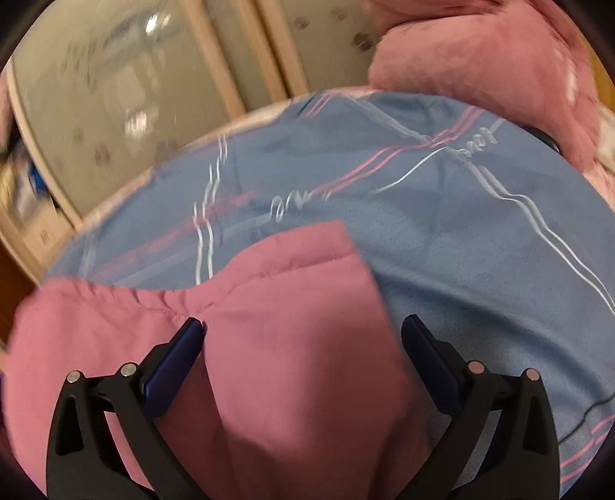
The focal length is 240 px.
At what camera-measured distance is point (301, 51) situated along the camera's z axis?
566 mm

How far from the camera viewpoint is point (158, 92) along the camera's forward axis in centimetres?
51.1

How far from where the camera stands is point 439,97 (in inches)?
10.97

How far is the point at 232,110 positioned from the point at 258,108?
0.095m

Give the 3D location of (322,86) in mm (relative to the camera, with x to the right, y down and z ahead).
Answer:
(63, -565, 669)

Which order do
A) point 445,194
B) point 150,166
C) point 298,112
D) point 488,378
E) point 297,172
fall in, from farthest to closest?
point 150,166 > point 298,112 > point 297,172 > point 445,194 > point 488,378

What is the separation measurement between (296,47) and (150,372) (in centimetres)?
85.0

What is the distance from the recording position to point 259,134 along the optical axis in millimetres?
439

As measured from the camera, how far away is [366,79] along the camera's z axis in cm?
68.2

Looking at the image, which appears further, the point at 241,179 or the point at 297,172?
the point at 241,179

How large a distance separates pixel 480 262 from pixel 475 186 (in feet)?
0.319

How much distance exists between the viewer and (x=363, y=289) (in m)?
0.119

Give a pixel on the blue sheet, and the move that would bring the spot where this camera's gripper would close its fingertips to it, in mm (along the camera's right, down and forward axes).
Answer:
(441, 230), offset (100, -52, 24)

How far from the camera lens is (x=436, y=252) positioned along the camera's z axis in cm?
14.2

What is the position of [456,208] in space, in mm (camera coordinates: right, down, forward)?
(125, -35, 164)

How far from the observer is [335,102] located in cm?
44.3

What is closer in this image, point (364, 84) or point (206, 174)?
point (206, 174)

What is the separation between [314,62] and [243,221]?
71.1 centimetres
